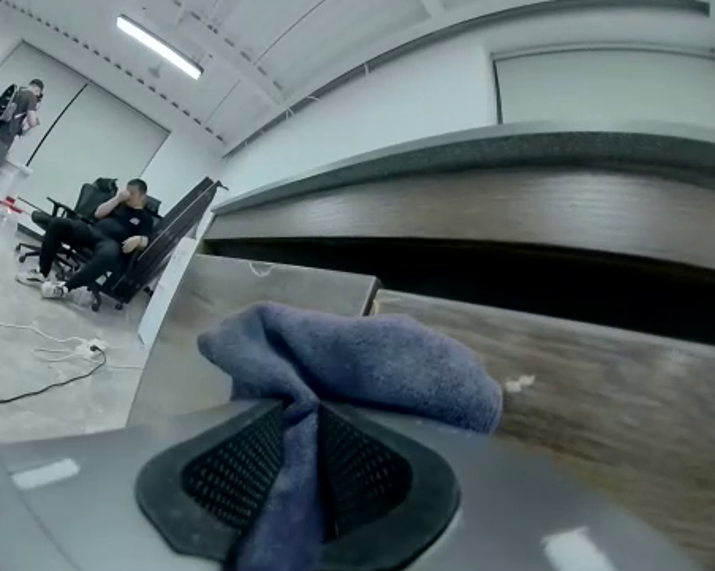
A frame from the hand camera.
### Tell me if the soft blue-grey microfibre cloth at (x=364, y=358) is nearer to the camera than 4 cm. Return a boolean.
False

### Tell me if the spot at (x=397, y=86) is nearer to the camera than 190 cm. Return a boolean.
True

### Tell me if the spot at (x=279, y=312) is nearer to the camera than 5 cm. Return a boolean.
False

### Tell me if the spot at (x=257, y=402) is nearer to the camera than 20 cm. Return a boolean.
True

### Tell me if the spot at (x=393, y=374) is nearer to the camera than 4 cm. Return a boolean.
False

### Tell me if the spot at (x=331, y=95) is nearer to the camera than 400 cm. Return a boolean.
True

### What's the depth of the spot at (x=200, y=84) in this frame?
196.9 cm.

